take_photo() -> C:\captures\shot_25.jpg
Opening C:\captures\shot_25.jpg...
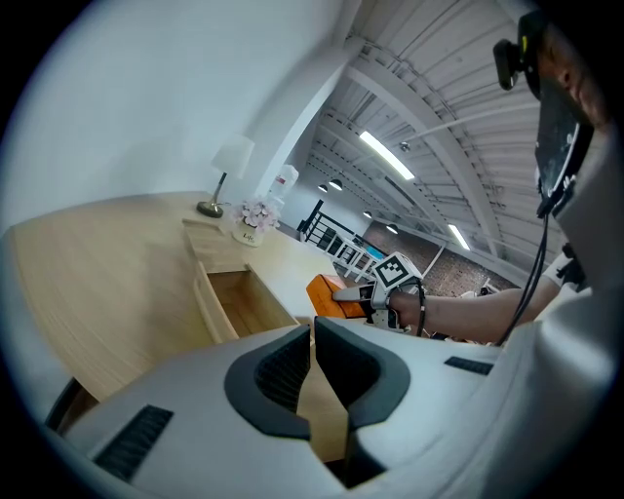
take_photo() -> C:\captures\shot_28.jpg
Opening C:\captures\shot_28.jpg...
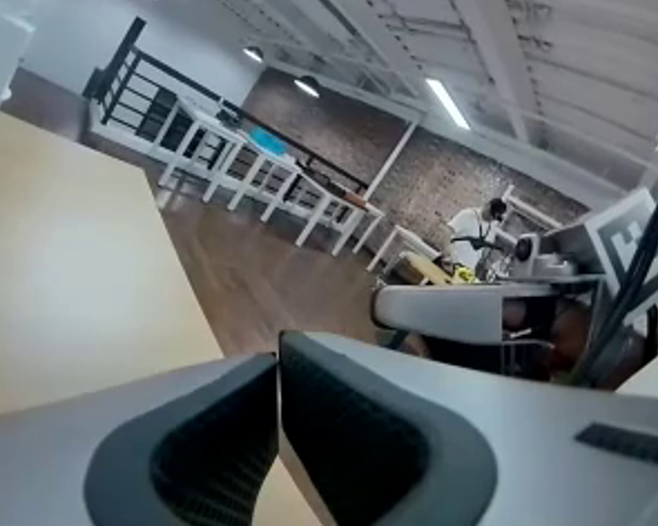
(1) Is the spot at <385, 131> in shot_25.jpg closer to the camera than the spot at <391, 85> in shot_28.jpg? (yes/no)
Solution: Yes.
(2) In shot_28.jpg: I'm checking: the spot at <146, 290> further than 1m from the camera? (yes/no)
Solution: No.
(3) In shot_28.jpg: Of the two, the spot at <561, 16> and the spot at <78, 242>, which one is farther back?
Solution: The spot at <561, 16>.
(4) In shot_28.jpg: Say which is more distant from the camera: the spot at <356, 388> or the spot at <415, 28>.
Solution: The spot at <415, 28>.
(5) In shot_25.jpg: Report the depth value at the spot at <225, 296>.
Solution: 0.28m.
